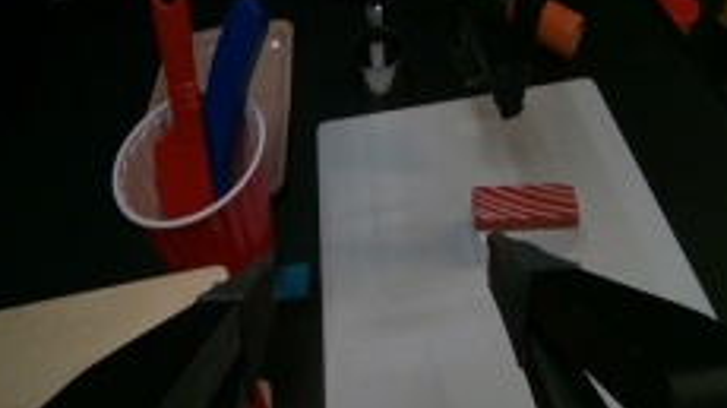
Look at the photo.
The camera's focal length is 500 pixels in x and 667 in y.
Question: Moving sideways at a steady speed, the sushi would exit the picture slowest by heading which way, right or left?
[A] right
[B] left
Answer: B

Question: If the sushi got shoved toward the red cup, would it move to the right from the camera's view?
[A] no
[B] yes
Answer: A

